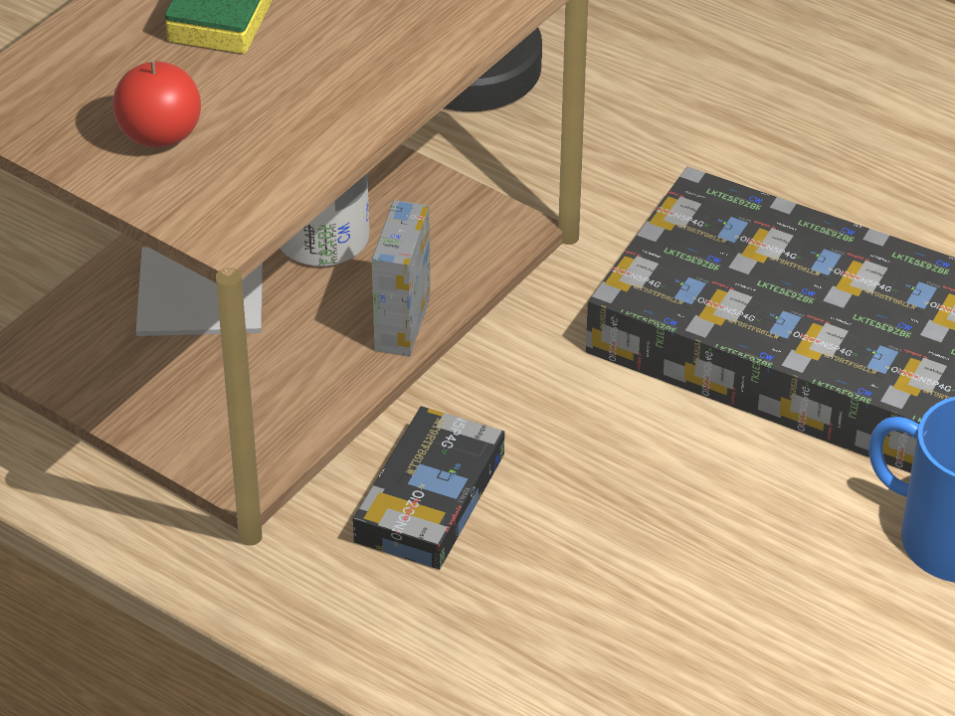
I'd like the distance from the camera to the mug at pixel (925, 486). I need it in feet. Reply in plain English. Roughly 6.2 feet.
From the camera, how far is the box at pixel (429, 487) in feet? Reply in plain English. The camera is 6.4 feet from the box at pixel (429, 487).
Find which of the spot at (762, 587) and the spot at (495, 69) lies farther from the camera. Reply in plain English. The spot at (495, 69) is further away.
